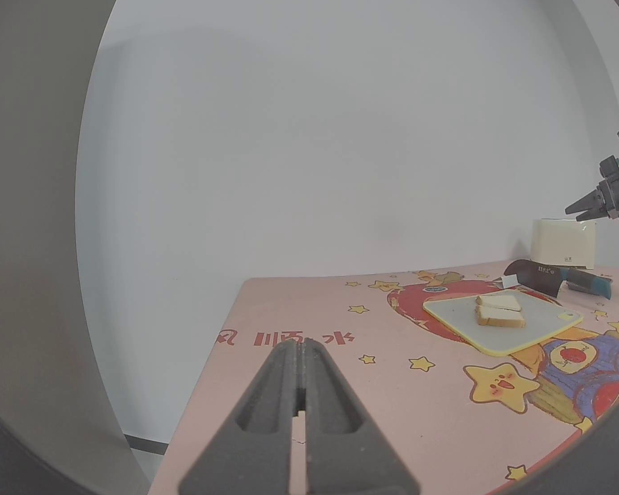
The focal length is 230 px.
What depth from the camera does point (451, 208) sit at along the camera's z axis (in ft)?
2.267

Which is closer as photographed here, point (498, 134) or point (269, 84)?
point (269, 84)

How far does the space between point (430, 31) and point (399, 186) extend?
64.6cm

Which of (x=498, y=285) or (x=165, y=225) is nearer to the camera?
(x=498, y=285)

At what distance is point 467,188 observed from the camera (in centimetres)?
69.3

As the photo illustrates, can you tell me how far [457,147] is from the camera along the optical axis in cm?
67.0

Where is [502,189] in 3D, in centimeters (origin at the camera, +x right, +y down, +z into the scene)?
(72.9, -19.8, 71.9)

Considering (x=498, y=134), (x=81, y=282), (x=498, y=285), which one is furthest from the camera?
(x=498, y=134)

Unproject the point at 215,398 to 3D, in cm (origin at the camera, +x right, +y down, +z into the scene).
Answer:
(-8.7, 14.8, 19.5)

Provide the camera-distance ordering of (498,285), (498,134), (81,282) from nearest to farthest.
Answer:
1. (498,285)
2. (81,282)
3. (498,134)

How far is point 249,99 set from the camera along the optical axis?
560 mm

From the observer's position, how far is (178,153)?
1.805 feet

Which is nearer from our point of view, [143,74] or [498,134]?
[143,74]

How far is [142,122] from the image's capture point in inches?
20.32

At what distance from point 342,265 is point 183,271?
1.451ft

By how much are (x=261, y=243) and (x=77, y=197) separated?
0.608 meters

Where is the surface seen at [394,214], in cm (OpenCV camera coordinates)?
(24.8, -9.4, 66.4)

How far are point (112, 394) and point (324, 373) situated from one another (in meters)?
1.019

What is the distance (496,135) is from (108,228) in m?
1.360

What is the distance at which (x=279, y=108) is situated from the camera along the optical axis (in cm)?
57.8

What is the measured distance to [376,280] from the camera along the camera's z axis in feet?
1.984

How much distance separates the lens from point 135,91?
49.5cm

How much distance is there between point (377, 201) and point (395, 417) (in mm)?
565
